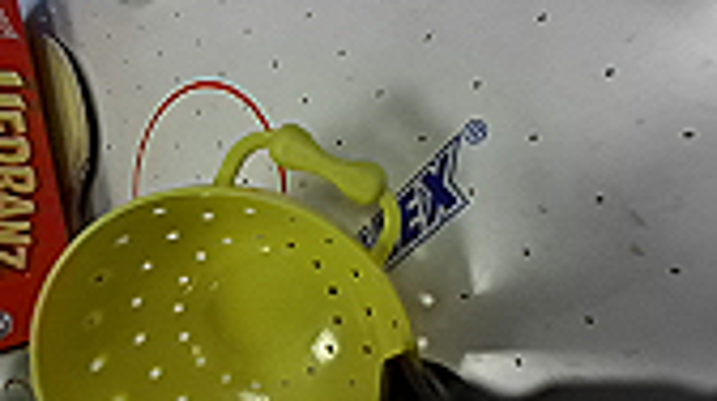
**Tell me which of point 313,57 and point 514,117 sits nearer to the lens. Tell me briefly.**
The nearer one is point 514,117.

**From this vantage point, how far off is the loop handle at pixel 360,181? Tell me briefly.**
I'd estimate 0.121 m.

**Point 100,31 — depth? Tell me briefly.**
0.262 m, roughly.

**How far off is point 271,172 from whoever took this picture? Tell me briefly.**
About 0.181 m from the camera.

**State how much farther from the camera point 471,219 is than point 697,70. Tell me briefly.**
Roughly 0.033 m.

